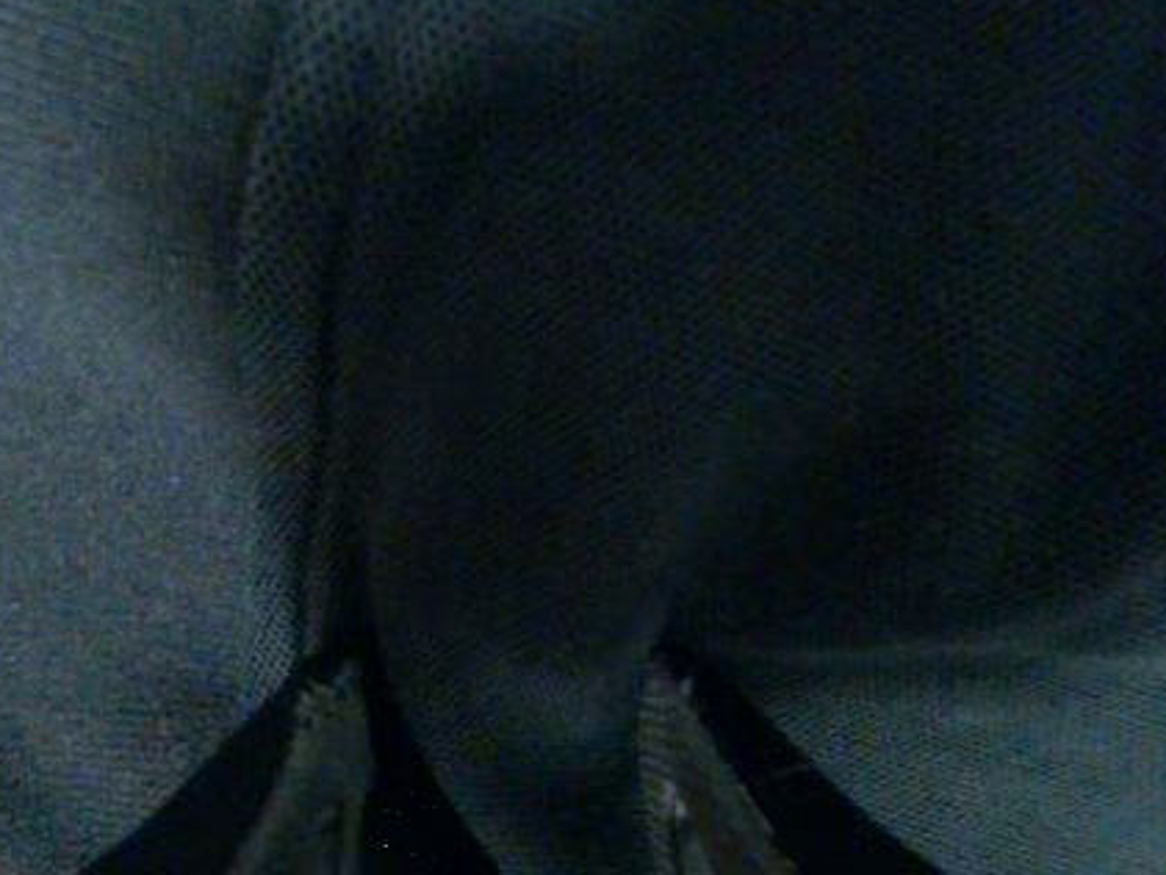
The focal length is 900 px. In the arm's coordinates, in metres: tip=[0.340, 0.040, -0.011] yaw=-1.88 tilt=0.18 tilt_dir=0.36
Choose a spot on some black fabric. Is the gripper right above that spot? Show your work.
Black fabric: at (544, 275)
Spot straight below the gripper: (497, 683)
Offset right in the picture ≈ 0.004 m
Offset up in the picture ≈ 0.044 m
Picture right, in the arm's axes = (cos(yaw), sin(yaw)) = (cos(-1.88), sin(-1.88)) = (-0.304, -0.953)
Picture up, in the arm's axes = (-sin(yaw), cos(yaw)) = (0.953, -0.304)
Move = offset right × picture right + offset up × picture up = 0.004 × (-0.304, -0.953) + 0.044 × (0.953, -0.304) = (0.041, -0.017) m
Goal = tip + move = (0.340, 0.040) + (0.041, -0.017) = (0.381, 0.023) m
Distance to move = √(0.041² + (-0.017)²) = 0.044 m
Lined up (within 0.02 m)? 0.044 ≥ 0.02, so no
